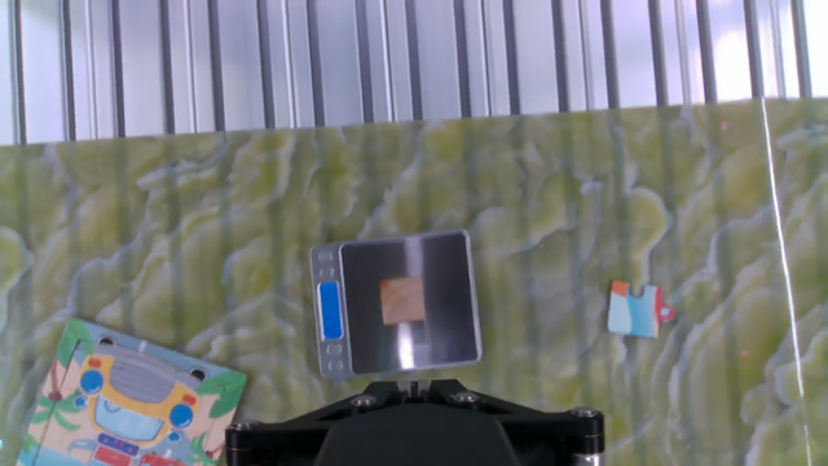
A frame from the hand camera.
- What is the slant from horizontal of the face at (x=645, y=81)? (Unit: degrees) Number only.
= 0
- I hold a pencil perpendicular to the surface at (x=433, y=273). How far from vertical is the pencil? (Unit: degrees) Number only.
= 1
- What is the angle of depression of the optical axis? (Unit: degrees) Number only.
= 87
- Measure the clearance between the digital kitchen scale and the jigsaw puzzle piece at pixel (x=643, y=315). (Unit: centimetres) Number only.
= 10.7
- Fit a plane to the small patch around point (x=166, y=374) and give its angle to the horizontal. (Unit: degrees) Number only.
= 2
